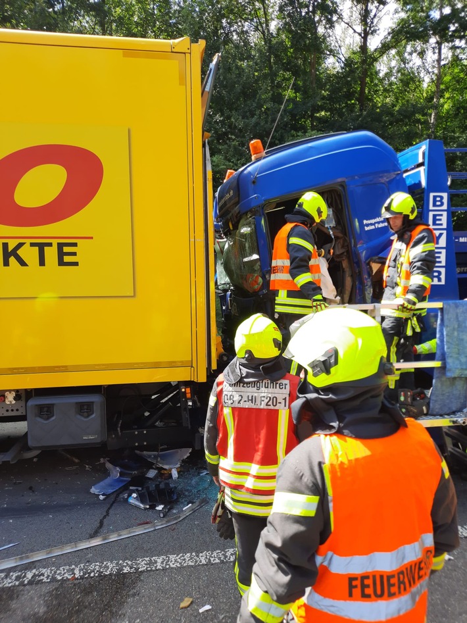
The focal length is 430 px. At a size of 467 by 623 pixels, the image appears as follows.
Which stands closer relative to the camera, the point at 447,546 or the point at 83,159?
the point at 447,546

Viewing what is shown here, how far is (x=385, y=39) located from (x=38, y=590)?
15735mm

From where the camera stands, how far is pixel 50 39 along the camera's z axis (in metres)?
2.92

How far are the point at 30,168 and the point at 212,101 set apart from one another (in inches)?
349

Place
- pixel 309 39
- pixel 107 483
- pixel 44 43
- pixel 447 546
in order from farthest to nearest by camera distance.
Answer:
1. pixel 309 39
2. pixel 107 483
3. pixel 44 43
4. pixel 447 546

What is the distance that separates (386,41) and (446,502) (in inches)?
606

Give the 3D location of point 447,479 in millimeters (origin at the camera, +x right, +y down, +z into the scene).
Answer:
(628, 492, 1252)

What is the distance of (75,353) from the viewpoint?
3.11 metres

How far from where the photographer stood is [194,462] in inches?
154

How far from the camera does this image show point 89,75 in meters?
2.99

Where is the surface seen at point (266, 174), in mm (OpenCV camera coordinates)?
(315, -1297, 4047)

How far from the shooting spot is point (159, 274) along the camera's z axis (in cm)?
317

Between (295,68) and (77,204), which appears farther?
(295,68)

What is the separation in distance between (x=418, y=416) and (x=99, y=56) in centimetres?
347

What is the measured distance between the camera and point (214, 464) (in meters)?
2.15

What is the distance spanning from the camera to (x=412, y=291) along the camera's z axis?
10.7 ft

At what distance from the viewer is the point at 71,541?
9.37ft

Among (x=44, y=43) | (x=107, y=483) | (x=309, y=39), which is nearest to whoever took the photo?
(x=44, y=43)

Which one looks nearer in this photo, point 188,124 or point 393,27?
point 188,124

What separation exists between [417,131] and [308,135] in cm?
372

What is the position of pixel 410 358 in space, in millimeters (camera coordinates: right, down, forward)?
(1426, 381, 3434)

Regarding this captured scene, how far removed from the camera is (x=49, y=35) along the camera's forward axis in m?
2.92

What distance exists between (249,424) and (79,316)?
174 centimetres
